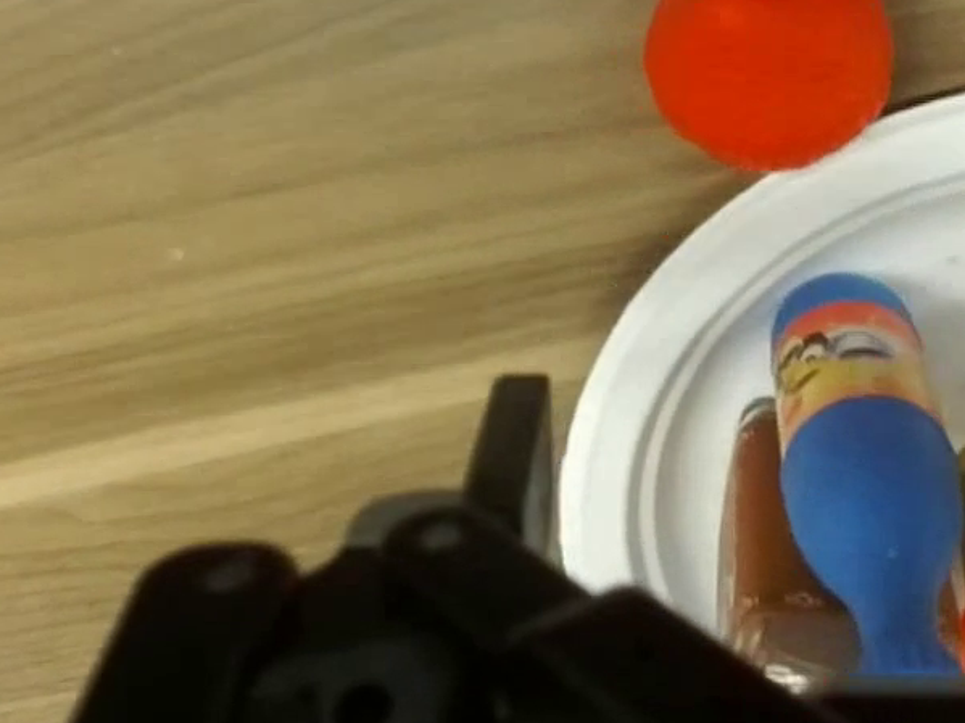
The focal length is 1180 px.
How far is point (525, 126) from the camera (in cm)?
25.6
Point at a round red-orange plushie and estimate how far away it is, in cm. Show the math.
Position in the image: (767, 49)
Opposite edges: (653, 94), (887, 16)
Size in pixels = sqrt((887 - 653)**2 + (94 - 16)**2) = 247 px
Real size ~ 4.5 cm
Depth = focal length * real size / size in pixels = 1180 * 4.5 / 247 = 21.5 cm
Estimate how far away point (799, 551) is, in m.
0.235
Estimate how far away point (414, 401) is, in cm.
28.9
